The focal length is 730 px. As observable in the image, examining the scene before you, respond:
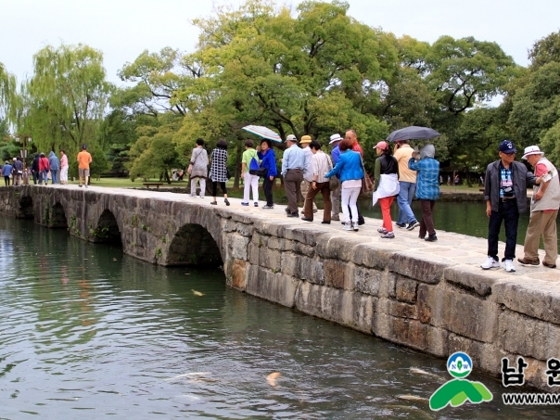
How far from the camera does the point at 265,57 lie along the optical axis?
3559 cm

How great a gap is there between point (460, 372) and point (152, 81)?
46.4m

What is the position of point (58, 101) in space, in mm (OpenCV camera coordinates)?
(-13453, -6602, 43947)

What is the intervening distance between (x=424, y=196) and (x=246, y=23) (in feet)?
106

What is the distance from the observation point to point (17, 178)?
1358 inches

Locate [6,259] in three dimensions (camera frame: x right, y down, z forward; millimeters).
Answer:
(-6418, 1155, 16934)

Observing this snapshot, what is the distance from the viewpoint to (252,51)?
35600mm

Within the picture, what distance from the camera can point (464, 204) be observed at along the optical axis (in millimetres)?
40142

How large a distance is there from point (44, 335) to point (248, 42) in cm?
2867

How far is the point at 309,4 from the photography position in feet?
121

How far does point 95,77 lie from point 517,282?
41846 mm

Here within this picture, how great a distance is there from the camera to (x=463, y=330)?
7.56m

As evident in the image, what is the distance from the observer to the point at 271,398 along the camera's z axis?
713cm

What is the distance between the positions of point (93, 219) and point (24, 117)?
1045 inches

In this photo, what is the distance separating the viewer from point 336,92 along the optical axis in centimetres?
3606

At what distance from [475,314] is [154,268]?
9390mm

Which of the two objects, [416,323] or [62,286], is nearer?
[416,323]

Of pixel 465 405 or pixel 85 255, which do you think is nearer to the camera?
pixel 465 405

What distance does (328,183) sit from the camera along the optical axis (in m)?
12.1

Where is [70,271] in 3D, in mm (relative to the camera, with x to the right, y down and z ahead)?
(-4393, 1286, 15186)

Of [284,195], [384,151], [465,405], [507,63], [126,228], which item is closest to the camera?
[465,405]

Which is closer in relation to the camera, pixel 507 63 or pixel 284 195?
pixel 284 195

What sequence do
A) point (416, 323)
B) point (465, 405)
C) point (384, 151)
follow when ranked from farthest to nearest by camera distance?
point (384, 151)
point (416, 323)
point (465, 405)
